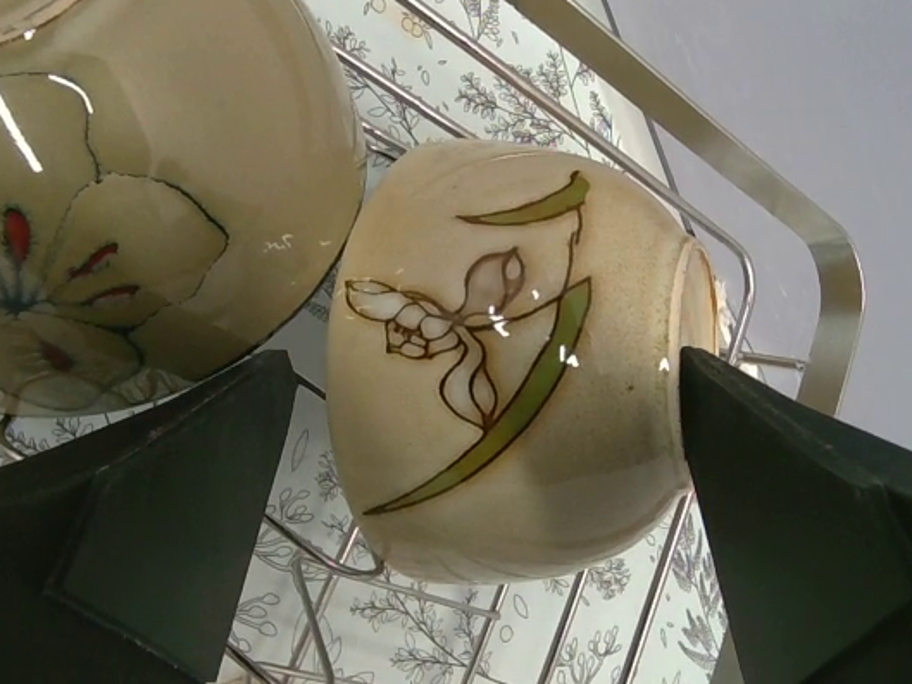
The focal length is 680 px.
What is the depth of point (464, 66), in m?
0.260
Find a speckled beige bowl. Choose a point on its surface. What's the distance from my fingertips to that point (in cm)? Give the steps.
Where the fingertips would meet: at (482, 365), depth: about 14.9 cm
Speckled beige bowl: at (519, 295), depth: about 12.8 cm
Forward = object depth - fingertip depth = 12.8 - 14.9 = -2.1 cm
Right of the fingertips: about 0.7 cm
Down from the fingertips: about -1.6 cm
Total distance = sqrt(forward^2 + right^2 + down^2) = sqrt((-2.1)^2 + 0.7^2 + (-1.6)^2) = 2.7 cm
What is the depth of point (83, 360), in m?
0.111
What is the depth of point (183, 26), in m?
0.104
